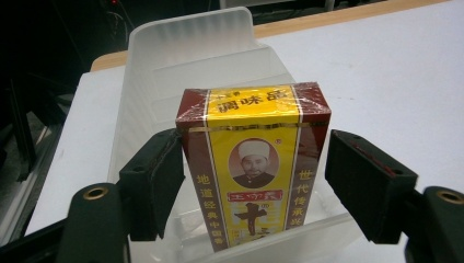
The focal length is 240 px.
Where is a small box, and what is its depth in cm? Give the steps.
Pixel: (252, 128)
Opposite edges: (190, 173), (325, 133)
Size in pixels = √((325 − 190)² + (173 − 133)²) = 141 px
True size ≈ 5.5 cm
Distance = focal length × true size ÷ size in pixels = 240 × 5.5 ÷ 141 = 9.4 cm
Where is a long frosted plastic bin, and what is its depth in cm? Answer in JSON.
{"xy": [198, 50], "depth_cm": 26.9}
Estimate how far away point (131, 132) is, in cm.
16.0
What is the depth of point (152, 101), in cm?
21.8
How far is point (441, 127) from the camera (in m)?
0.238
